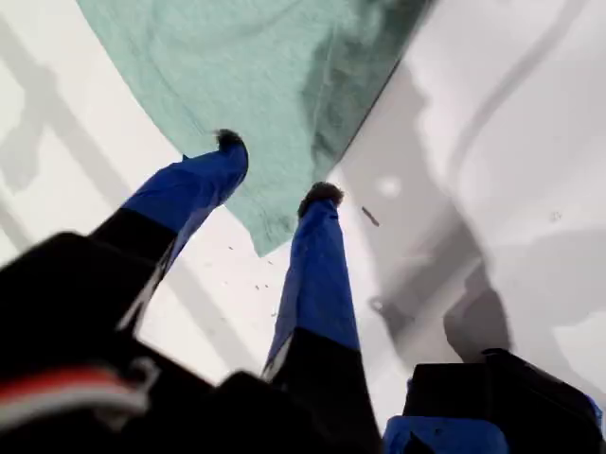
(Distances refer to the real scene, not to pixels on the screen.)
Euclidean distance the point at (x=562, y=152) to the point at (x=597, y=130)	1.8 cm
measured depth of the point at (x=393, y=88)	26.3 cm
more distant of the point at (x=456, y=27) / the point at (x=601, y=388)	the point at (x=601, y=388)
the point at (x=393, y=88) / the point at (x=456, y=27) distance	4.3 cm
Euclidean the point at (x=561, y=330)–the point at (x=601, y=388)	4.5 cm
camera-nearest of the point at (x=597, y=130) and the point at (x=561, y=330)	the point at (x=597, y=130)
